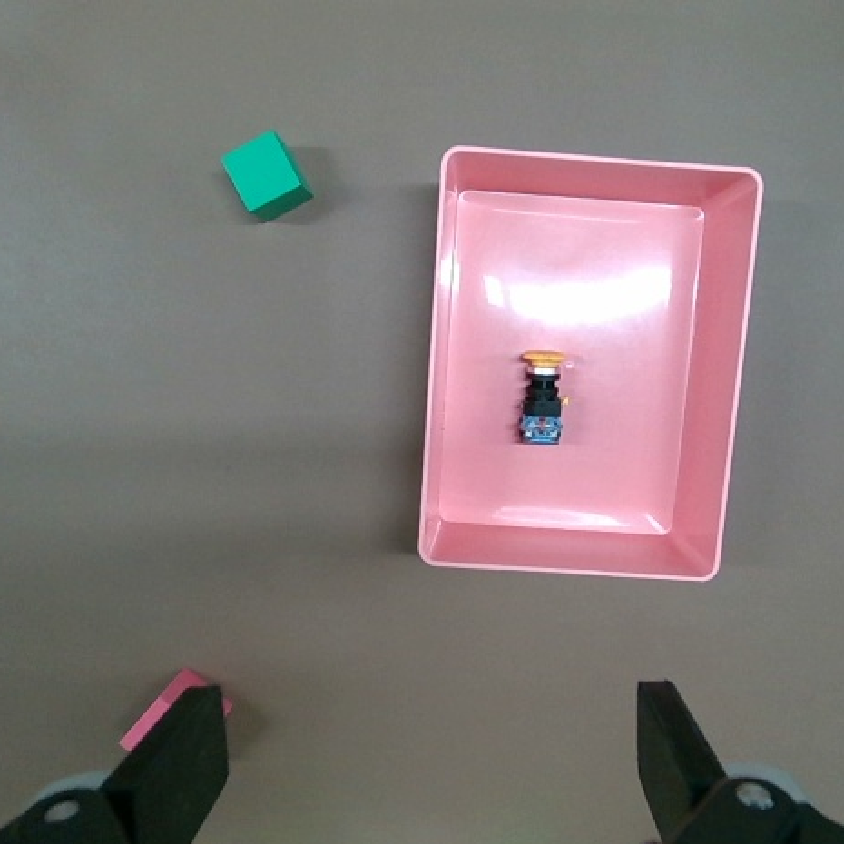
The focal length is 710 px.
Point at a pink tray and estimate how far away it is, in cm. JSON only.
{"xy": [608, 262], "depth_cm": 62.3}
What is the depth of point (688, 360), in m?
0.63
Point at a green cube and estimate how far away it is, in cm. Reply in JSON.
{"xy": [265, 176], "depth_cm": 56.4}
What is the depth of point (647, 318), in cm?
62.9
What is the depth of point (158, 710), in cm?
63.3
